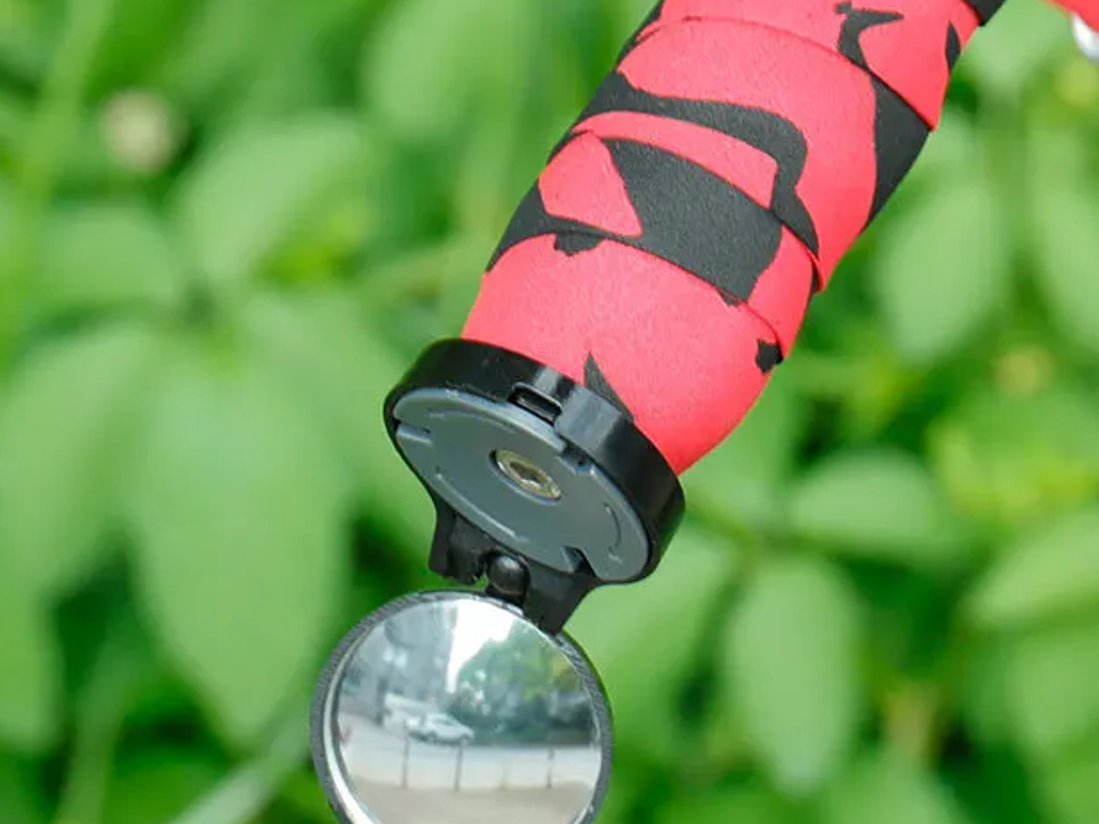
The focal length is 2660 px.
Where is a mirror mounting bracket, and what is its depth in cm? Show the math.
Location: (530, 478)
Endpoints: (409, 371), (641, 578)
Size in the image = √((641 − 409)² + (578 − 371)²) = 311 px
True size ≈ 3.3 cm
Distance from the camera = focal length × true size / size in the image = 2660 × 3.3 / 311 = 28.2 cm
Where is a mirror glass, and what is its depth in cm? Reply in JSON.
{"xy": [464, 739], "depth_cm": 29.3}
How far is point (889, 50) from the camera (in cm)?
29.4
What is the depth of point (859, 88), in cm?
29.2
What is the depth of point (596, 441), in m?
0.272
